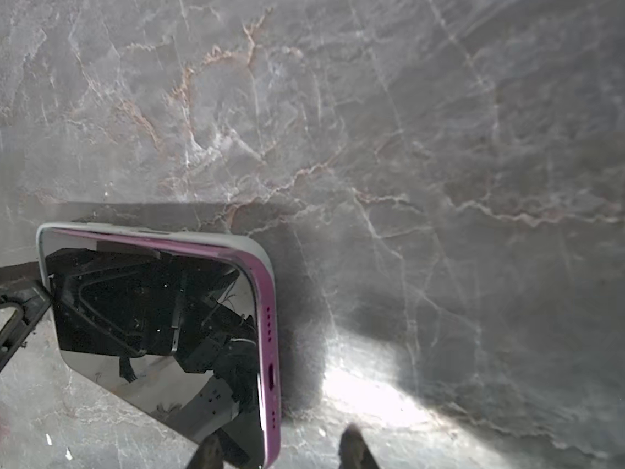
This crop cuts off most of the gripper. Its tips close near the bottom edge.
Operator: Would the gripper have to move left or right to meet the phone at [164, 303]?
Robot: left
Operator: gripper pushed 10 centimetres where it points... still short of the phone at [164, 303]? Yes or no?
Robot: no
